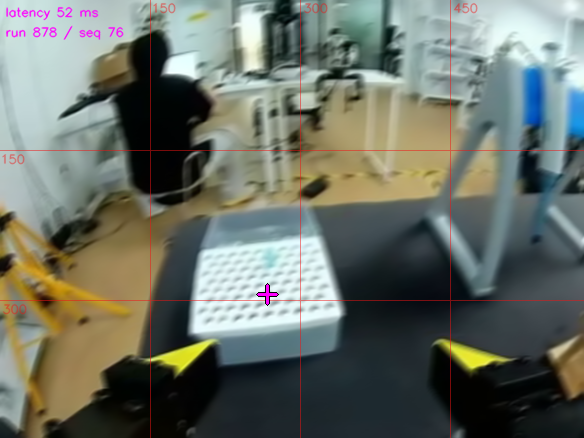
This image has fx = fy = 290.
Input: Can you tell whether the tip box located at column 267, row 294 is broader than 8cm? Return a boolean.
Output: true
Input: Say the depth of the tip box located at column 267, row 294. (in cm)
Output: approx. 25.5cm
